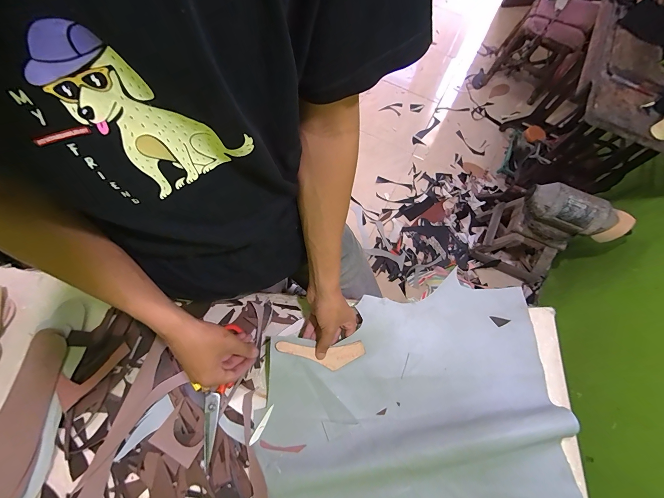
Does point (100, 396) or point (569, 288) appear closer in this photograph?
point (100, 396)

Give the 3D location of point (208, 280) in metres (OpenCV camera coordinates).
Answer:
(-0.177, 0.045, 0.425)

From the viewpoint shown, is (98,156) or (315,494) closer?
(98,156)

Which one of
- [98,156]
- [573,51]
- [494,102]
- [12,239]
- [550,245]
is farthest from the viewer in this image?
[494,102]

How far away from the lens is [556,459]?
1.544 ft

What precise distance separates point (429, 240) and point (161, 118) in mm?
1272

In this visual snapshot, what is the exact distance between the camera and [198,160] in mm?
275

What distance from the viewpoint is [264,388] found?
51.2 cm

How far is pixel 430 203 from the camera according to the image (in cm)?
143.0

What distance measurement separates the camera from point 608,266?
1.012 metres

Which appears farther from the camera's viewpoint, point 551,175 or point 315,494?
point 551,175

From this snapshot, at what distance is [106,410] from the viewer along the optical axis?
0.487m

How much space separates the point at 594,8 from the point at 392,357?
176.2 cm

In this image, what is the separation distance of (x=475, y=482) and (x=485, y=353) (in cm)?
19.7

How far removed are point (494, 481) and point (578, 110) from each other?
5.442ft

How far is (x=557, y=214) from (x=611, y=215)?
143mm

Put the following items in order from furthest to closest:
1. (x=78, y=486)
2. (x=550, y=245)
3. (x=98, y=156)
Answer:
(x=550, y=245), (x=78, y=486), (x=98, y=156)

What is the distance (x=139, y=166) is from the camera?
243mm

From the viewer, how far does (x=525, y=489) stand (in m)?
0.463

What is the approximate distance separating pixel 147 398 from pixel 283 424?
0.749ft

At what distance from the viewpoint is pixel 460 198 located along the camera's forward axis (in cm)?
142.5

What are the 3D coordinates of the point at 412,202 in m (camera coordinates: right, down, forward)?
(0.389, -0.226, 1.438)

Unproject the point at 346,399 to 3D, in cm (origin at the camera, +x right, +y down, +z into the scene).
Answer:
(2.4, 25.6, 50.1)
